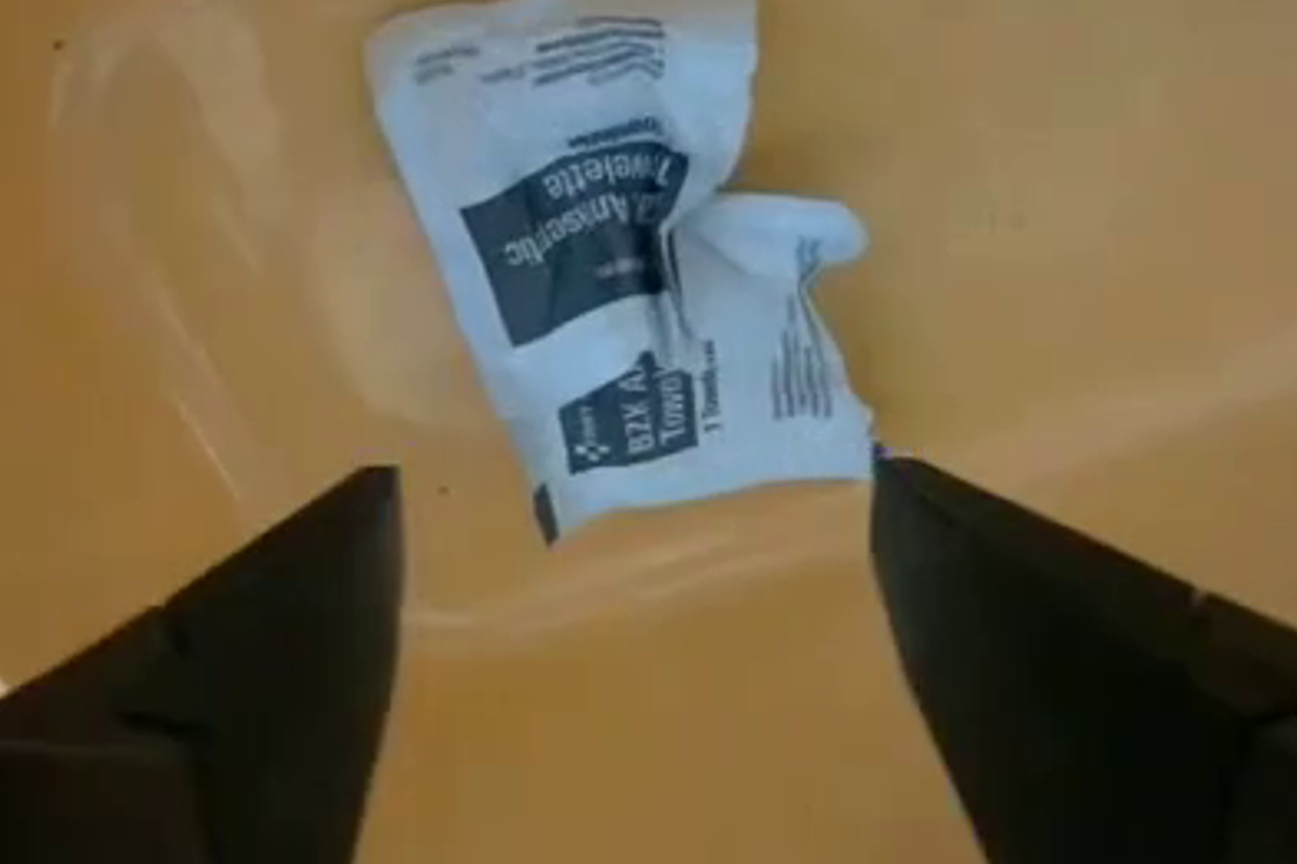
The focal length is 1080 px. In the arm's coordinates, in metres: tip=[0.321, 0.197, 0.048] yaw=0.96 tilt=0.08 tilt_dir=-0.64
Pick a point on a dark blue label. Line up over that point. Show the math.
Dark blue label: pixel (620, 249)
Where the gripper would land: (609, 340)
Error right in the image: about 0.001 m
Error up in the image: about 0.013 m
Image right, in the arm's axes = (cos(yaw), sin(yaw)) = (cos(0.96), sin(0.96)) = (0.574, 0.819)
Image up, in the arm's axes = (-sin(yaw), cos(yaw)) = (-0.819, 0.574)
Move = error right * image right + error up * image up = 0.001 * (0.574, 0.819) + 0.013 * (-0.819, 0.574) = (-0.010, 0.008) m
Target = tip + move = (0.321, 0.197) + (-0.010, 0.008) = (0.311, 0.205) m
Distance to move = sqrt((-0.010)^2 + 0.008^2) = 0.013 m
Lined up to begin with (within 0.02 m)? 0.013 < 0.02, so yes
